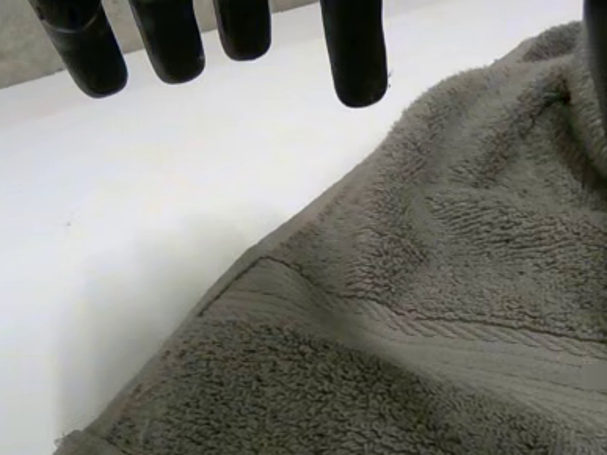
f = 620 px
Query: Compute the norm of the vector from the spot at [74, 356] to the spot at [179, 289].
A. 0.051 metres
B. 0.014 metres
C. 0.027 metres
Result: A
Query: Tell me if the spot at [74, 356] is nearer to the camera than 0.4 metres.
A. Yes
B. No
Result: A
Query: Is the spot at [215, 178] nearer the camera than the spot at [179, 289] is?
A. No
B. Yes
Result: A
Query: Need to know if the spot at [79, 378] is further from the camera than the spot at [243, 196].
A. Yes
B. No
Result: B
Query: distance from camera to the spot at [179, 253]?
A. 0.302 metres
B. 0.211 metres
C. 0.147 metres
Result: A
